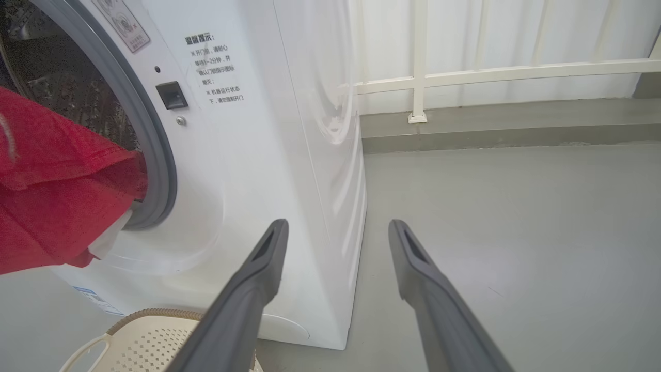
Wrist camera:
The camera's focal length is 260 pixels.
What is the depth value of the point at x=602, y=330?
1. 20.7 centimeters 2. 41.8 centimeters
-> 2.
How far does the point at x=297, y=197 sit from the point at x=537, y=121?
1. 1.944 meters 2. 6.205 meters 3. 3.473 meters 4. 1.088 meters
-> 4.
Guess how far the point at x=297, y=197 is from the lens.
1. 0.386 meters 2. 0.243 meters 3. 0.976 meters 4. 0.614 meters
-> 2.
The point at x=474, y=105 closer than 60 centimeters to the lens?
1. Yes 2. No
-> 2.
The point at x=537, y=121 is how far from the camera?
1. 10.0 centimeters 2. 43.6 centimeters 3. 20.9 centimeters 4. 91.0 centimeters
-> 4.
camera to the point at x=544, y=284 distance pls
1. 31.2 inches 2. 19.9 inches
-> 2.
